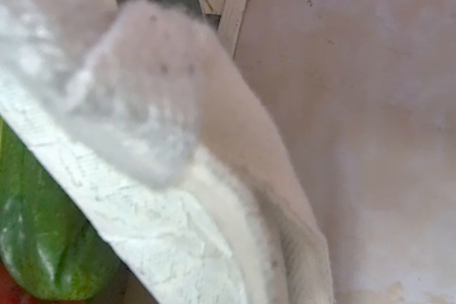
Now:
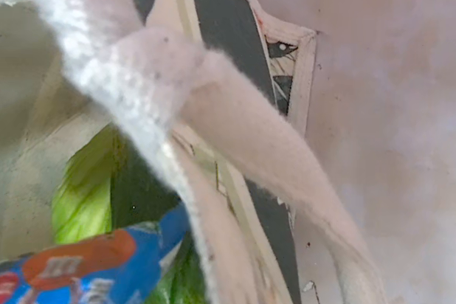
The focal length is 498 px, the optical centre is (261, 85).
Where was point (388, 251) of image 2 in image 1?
[386, 228]
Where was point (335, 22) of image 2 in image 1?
out of view
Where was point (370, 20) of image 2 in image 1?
out of view
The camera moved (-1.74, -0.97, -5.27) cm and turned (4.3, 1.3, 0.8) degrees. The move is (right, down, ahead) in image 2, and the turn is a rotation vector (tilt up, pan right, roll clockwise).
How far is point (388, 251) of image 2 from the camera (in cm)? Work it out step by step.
Same point in image 1: (386, 228)
Lens distortion: small, but non-square pixels can throw off triangulation
Depth: about 26.9 cm
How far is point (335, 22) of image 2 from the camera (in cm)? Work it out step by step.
Same point in image 1: out of view, so can't triangulate
Depth: about 31.2 cm
